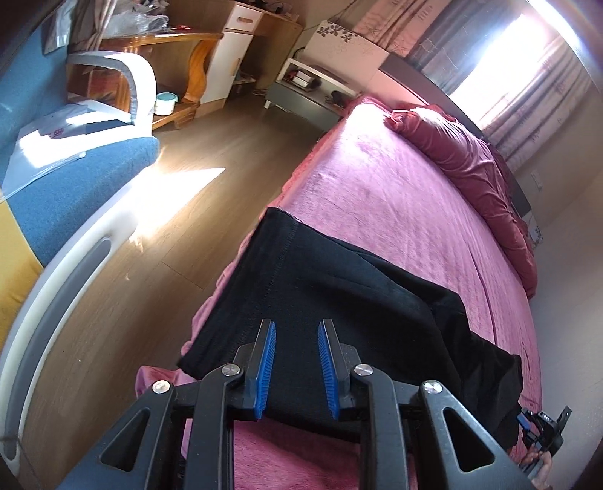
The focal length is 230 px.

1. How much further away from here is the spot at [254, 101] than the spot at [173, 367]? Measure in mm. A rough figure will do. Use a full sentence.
Measured from the camera, the spot at [254, 101] sits behind the spot at [173, 367] by 938 mm.
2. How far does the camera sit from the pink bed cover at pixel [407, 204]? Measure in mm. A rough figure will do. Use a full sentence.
The camera is separated from the pink bed cover at pixel [407, 204] by 468 mm.
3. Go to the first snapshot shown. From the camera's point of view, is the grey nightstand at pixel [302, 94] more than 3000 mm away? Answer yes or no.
No.
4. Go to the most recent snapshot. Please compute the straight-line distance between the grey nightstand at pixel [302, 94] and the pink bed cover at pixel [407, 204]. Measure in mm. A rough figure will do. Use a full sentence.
The estimated distance from the pink bed cover at pixel [407, 204] to the grey nightstand at pixel [302, 94] is 1261 mm.
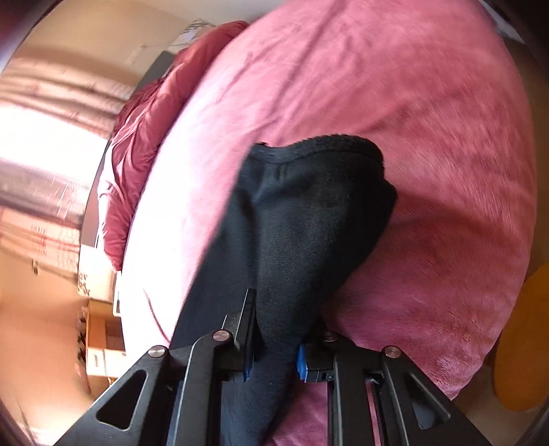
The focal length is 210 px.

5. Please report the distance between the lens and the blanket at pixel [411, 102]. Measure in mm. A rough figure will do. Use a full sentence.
The range from the camera to the blanket at pixel [411, 102] is 100 mm.
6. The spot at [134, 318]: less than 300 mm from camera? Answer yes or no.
No.
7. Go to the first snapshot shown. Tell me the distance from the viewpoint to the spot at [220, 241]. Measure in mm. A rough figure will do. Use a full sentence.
The distance between the camera and the spot at [220, 241] comes out to 766 mm.
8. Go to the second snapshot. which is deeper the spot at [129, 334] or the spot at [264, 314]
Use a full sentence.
From the camera's viewpoint, the farther of the spot at [129, 334] and the spot at [264, 314] is the spot at [129, 334].
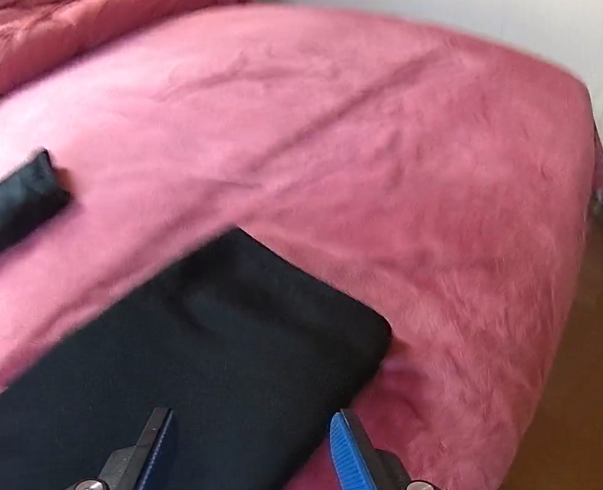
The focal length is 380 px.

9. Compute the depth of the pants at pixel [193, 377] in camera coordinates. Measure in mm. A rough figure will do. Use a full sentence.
The pants at pixel [193, 377] are at a depth of 182 mm.
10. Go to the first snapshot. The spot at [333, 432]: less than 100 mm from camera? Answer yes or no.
No.
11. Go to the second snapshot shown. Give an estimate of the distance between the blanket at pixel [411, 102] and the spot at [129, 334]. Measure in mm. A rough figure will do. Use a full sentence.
Measured point to point, the blanket at pixel [411, 102] and the spot at [129, 334] are 864 mm apart.
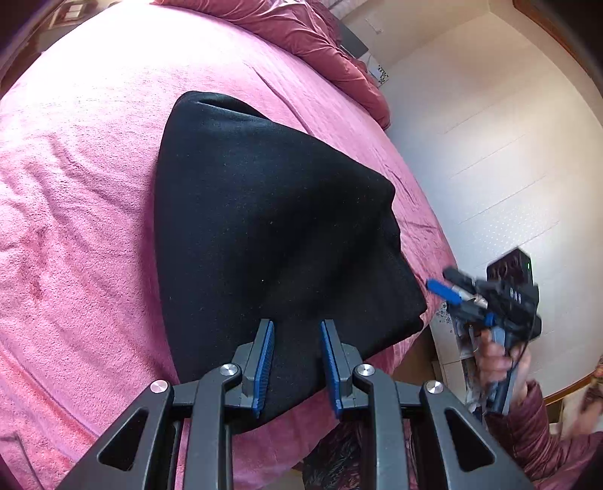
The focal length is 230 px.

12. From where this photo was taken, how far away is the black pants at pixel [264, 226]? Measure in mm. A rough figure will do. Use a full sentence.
By my estimate, the black pants at pixel [264, 226] are 151 mm from the camera.
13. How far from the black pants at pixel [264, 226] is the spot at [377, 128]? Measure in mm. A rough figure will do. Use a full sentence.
The distance separating the spot at [377, 128] and the black pants at pixel [264, 226] is roughly 1276 mm.
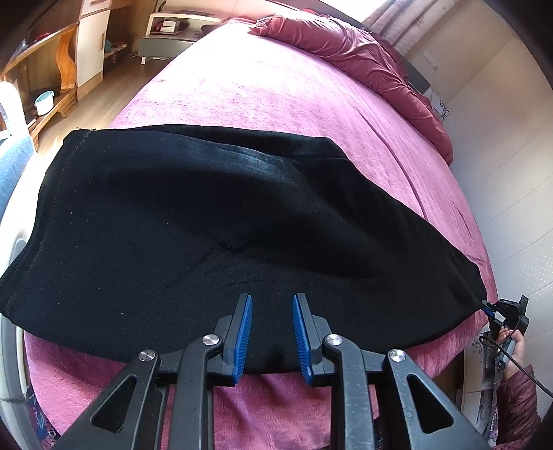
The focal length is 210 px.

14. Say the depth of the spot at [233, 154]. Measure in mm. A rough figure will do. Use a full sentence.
The spot at [233, 154] is at a depth of 183 mm.
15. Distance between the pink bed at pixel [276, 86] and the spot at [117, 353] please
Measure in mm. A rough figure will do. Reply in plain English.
Straight-line distance, the pink bed at pixel [276, 86] to the spot at [117, 353]: 468 mm.
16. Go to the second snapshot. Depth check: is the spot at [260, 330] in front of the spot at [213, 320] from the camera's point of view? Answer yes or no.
Yes.
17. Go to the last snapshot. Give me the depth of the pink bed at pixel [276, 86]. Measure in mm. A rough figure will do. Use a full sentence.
The camera sees the pink bed at pixel [276, 86] at a depth of 343 mm.
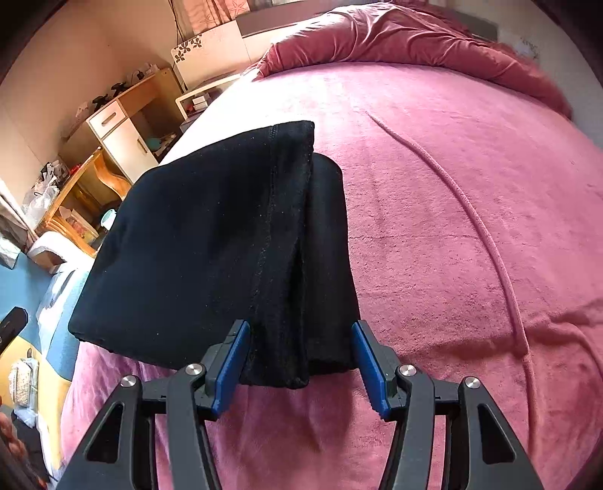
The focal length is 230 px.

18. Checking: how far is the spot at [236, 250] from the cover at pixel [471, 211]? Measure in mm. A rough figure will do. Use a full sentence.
From the spot at [236, 250] to the cover at pixel [471, 211] it is 223 mm.
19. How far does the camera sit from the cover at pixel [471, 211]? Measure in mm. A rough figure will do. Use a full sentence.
Seen from the camera, the cover at pixel [471, 211] lies at a depth of 182 mm.
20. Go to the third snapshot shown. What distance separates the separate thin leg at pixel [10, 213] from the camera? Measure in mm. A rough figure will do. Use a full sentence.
In camera coordinates, the separate thin leg at pixel [10, 213] has a depth of 269 mm.
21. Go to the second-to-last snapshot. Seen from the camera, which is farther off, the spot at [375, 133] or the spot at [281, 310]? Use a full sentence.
Between the spot at [375, 133] and the spot at [281, 310], the one lying at greater depth is the spot at [375, 133].
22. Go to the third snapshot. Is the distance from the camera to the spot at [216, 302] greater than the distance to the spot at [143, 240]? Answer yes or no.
No.
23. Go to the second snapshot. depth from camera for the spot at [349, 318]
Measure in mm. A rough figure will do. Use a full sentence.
From where the picture was taken, the spot at [349, 318] is about 110 mm away.
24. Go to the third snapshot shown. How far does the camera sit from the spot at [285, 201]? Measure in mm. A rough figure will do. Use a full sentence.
The picture puts the spot at [285, 201] at a depth of 289 mm.
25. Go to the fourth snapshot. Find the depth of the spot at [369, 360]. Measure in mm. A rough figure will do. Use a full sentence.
Looking through the camera, the spot at [369, 360] is about 273 mm away.
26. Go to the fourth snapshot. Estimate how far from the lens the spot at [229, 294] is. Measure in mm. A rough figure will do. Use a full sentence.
Relative to the camera, the spot at [229, 294] sits at a depth of 131 mm.
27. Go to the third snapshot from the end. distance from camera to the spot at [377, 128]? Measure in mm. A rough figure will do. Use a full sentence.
The distance from the camera to the spot at [377, 128] is 1083 mm.
